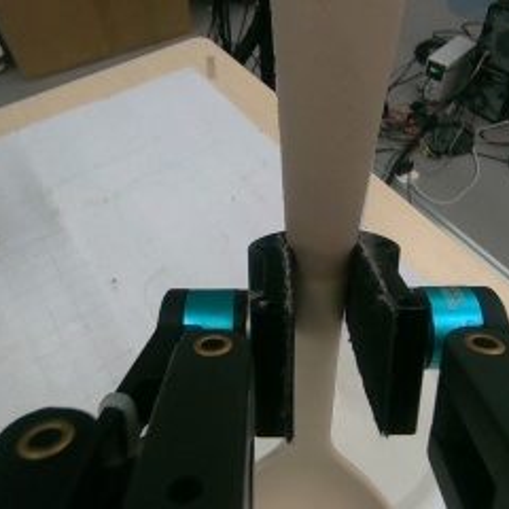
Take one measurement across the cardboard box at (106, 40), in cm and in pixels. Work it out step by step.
True size ≈ 64.3 cm
Edge pixels: (5, 40), (168, 40)
Size in the image = 168 - 5 = 163 px
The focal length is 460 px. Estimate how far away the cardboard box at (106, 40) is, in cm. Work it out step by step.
Distance from the camera = focal length · true size / size in the image = 460 · 64.3 / 163 = 181.5 cm
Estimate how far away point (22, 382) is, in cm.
39.2
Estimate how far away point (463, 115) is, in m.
1.592
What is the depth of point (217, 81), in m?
0.671
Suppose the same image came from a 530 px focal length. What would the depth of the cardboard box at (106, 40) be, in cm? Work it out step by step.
Distance from the camera = focal length · true size / size in the image = 530 · 64.3 / 163 = 209.1 cm
